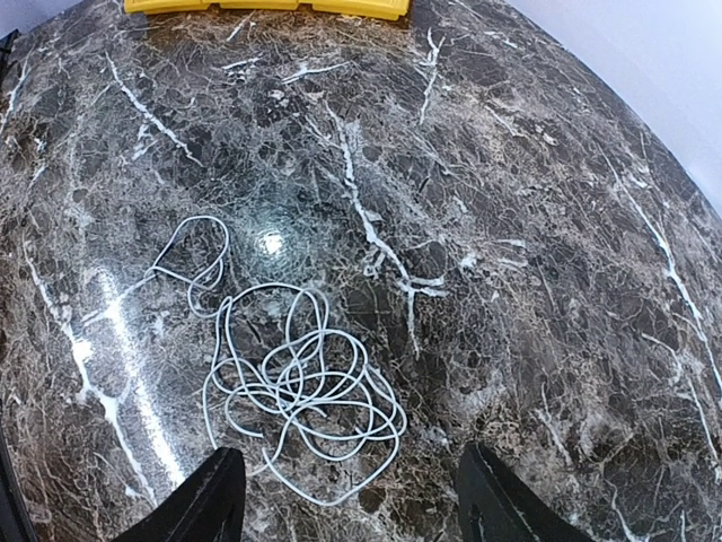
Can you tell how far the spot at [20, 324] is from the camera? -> About 230 millimetres
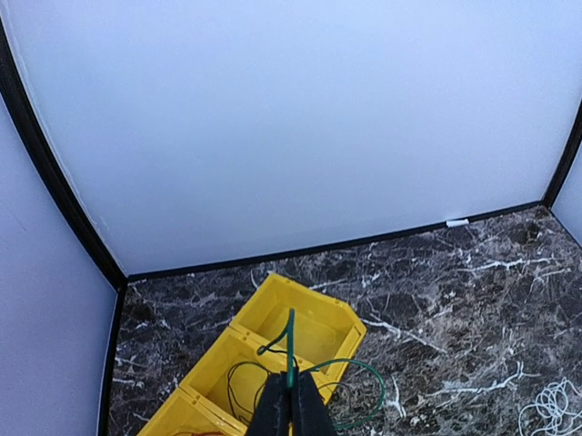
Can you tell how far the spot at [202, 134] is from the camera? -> About 474 millimetres
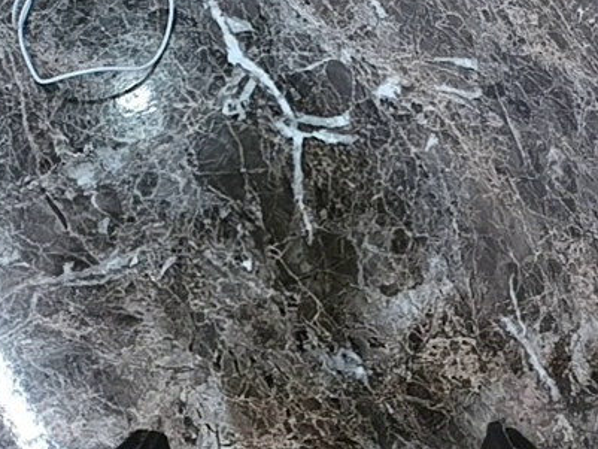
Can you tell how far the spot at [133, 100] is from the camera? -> About 208 millimetres
